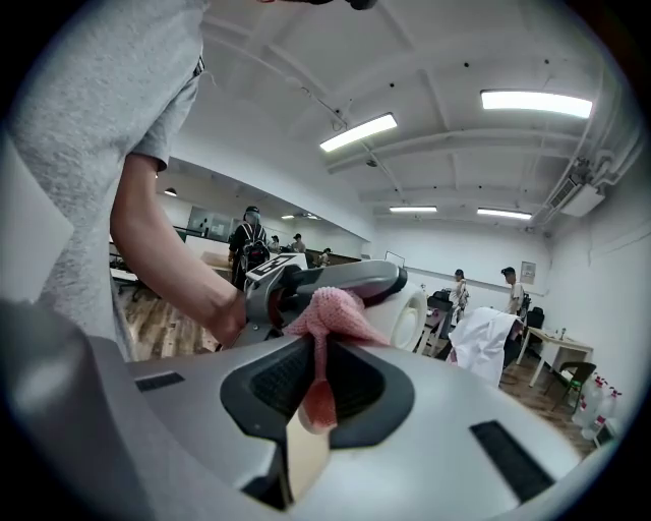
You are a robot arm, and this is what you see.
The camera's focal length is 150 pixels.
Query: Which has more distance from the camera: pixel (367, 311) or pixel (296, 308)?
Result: pixel (296, 308)
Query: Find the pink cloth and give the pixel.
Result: (331, 311)
